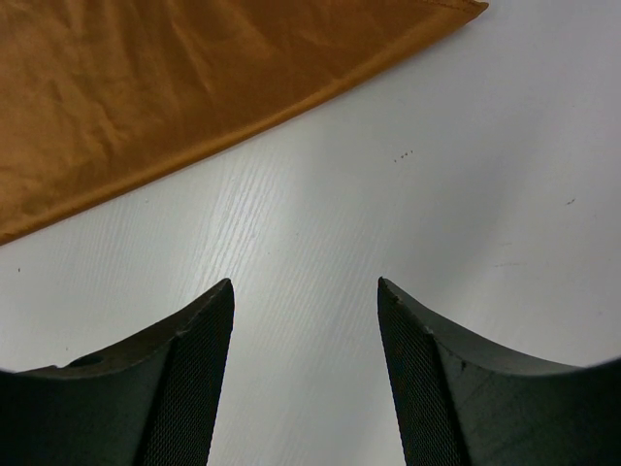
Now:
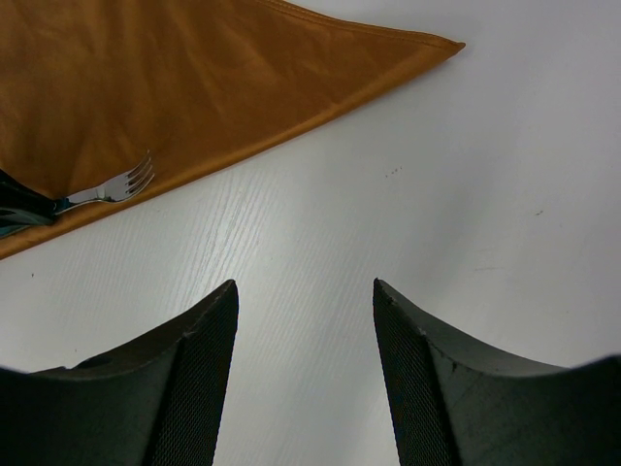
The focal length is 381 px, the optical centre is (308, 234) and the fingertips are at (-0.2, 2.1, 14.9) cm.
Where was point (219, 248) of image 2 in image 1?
[212, 241]
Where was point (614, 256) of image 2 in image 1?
out of view
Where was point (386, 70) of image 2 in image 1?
[395, 38]
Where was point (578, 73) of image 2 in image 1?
out of view
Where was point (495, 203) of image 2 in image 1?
[520, 191]
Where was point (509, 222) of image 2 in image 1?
[536, 212]
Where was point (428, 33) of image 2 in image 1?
out of view
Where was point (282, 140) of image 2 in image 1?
[278, 121]
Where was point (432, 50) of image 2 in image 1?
[450, 13]
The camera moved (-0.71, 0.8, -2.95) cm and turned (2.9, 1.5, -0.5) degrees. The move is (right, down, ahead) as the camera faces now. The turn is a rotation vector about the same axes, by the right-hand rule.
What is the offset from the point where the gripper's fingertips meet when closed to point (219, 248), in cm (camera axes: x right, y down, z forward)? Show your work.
Match in image 1: (212, 241)
Lens distortion: small
Without the rotation = (212, 241) rotated by (-2.9, -1.5, 0.5) degrees = (201, 260)
Parallax in x = 201 - 219 = -18 px
Pixels from centre = 201 - 308 = -107 px
Depth = (focal length · move right - pixels from centre · move ahead) / parallax = (381 · (-0.71) - (-107) · (-2.95)) / (-18) = (-270.51 - 315.65) / (-18) = -586.16 / (-18) = 32.6 cm
Right of the camera = (x - centre x) · depth / focal length = (219 - 308) · 32.6 / 381 = -7.6 cm
Down from the camera = (y - centre y) · depth / focal length = (248 - 234) · 32.6 / 381 = 1.2 cm
From the fingertips = (right, down, depth) - fingertips = (-7.6, 1.2, 32.6) - (-0.2, 2.1, 14.9) = (-7.4, -0.9, 17.7) cm
Between the fingers? no
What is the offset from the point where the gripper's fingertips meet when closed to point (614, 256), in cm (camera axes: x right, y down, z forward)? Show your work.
Match in image 1: out of view, so can't triangulate
Estimated depth ≈ 26.3 cm
Right of the camera ≈ 21.4 cm
Down from the camera ≈ 1.6 cm
From the fingertips = (right, down, depth) - fingertips = (21.4, 1.6, 26.3) - (-0.2, 2.1, 14.9) = (21.6, -0.5, 11.4) cm
Between the fingers? no
